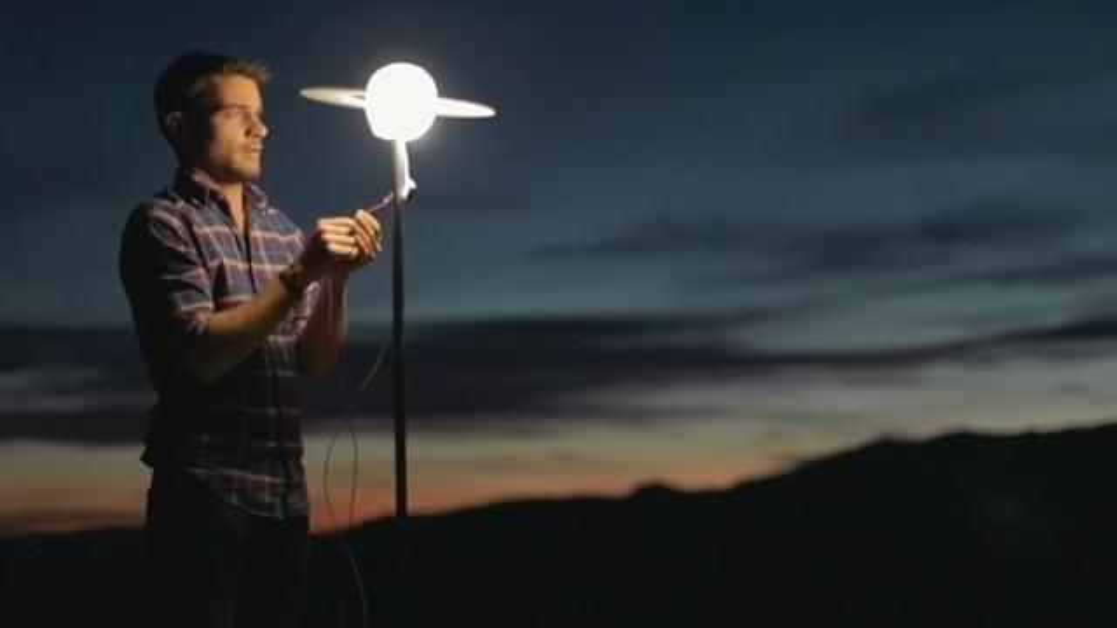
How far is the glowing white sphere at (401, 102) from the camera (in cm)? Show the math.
Opposite edges: (402, 62), (402, 141)
Physical size ≈ 18.0 cm
Size in the image = 141 - 62 = 79 px
Focal length ≈ 1480 px
Distance from the camera = focal length × physical size / size in the image = 1480 × 18.0 / 79 = 337.2 cm
